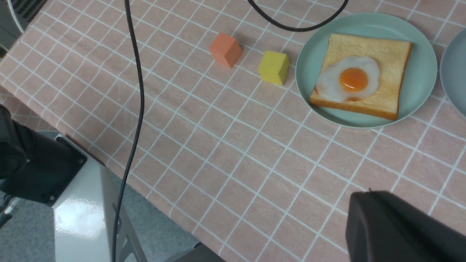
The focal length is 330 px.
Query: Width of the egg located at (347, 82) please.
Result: 3.2 in
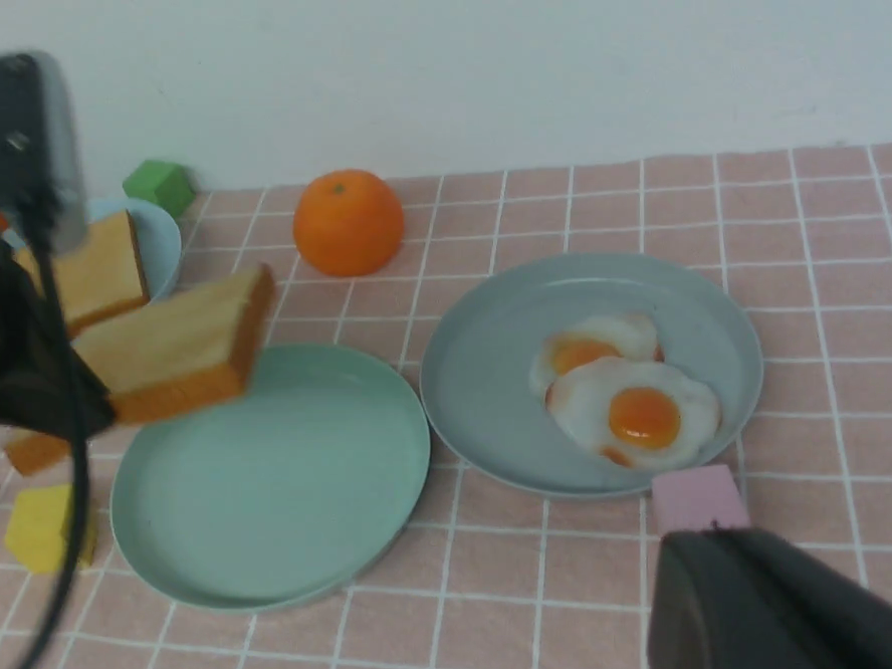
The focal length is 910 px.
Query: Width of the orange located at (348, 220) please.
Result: 3.0 in
